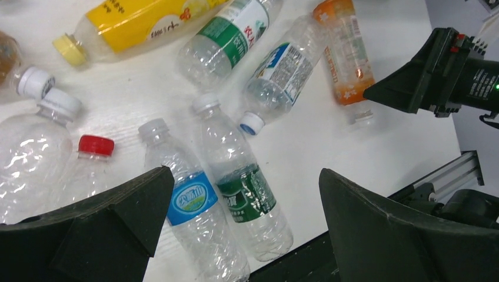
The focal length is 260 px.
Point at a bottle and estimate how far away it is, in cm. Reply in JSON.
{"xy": [262, 230], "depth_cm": 31.5}
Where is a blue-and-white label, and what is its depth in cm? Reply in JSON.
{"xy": [195, 198], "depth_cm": 28.3}
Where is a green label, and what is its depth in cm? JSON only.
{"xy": [246, 193], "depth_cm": 31.2}
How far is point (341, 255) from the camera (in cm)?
11.2
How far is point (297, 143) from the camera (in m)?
0.419
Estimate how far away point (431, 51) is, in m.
0.291
